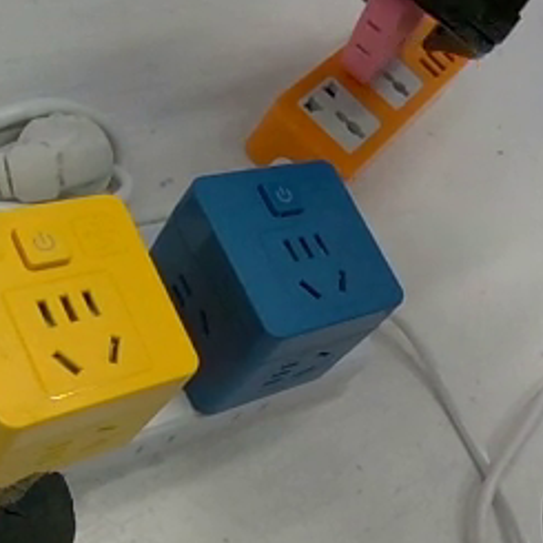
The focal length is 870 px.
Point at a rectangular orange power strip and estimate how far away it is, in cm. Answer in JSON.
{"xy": [335, 118], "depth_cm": 40.2}
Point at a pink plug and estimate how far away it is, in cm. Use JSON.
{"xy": [388, 18], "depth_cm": 38.7}
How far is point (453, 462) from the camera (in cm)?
39.3
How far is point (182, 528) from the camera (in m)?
0.32
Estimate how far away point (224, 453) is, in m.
0.34
